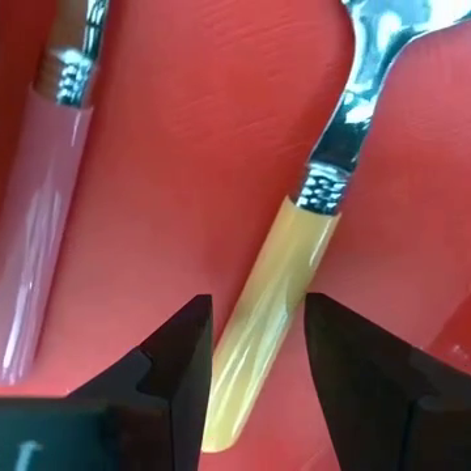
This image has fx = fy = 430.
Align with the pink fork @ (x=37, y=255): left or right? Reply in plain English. The pink fork @ (x=37, y=255) is positioned to the gripper's left.
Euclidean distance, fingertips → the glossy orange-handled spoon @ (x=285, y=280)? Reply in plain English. The glossy orange-handled spoon @ (x=285, y=280) lies roughly 0.5 inches from the fingertips.
